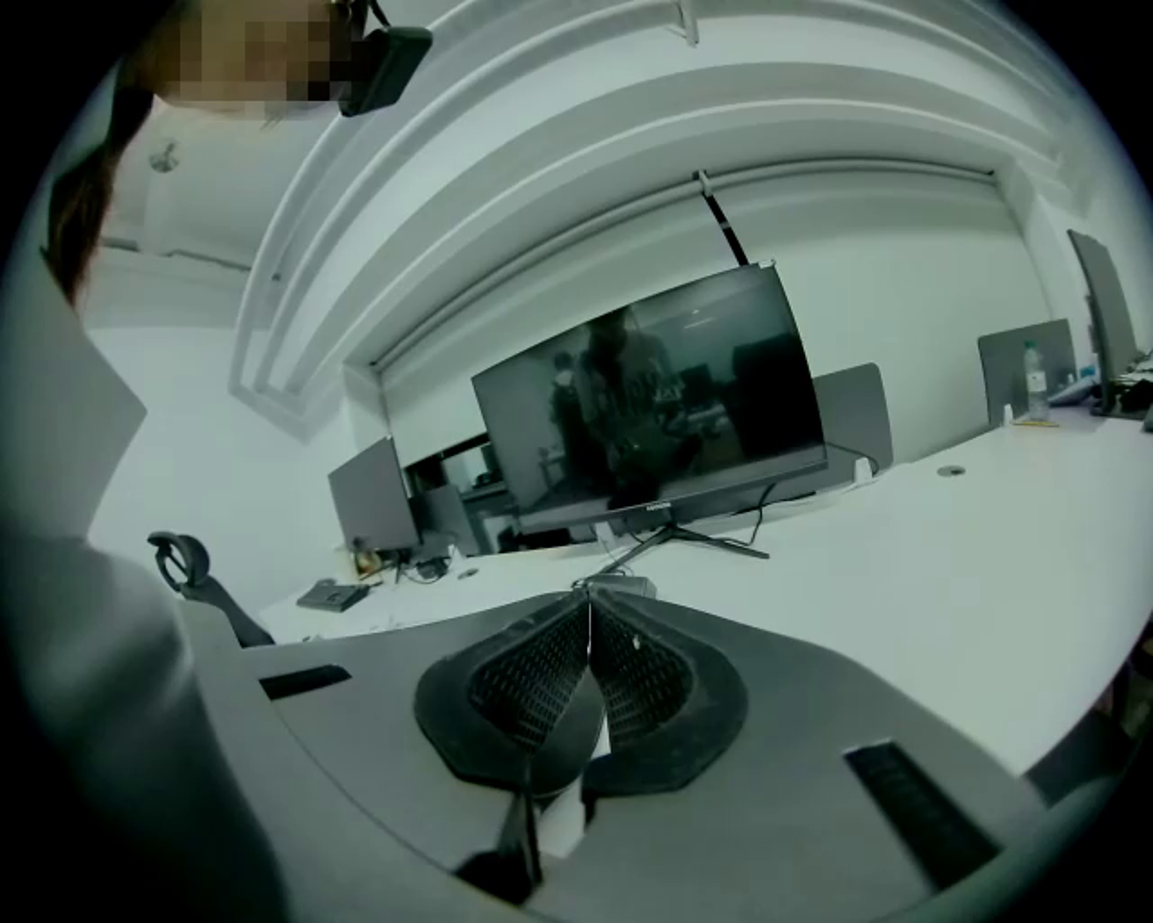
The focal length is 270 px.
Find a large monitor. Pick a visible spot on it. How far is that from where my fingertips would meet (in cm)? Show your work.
Where the fingertips would meet: pixel (572, 587), depth ≈ 10.7 cm
Large monitor: pixel (681, 395), depth ≈ 41.8 cm
Ahead = object depth − fingertip depth = 41.8 − 10.7 = 31.1 cm
Right of the fingertips ≈ 15.7 cm
Down from the fingertips ≈ -15.8 cm
Distance = √(ahead² + right² + down²) = √(31.1² + 15.7² + (-15.8)²) = 38.3 cm
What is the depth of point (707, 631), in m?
0.069
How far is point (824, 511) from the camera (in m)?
0.413
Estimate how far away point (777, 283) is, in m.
0.332
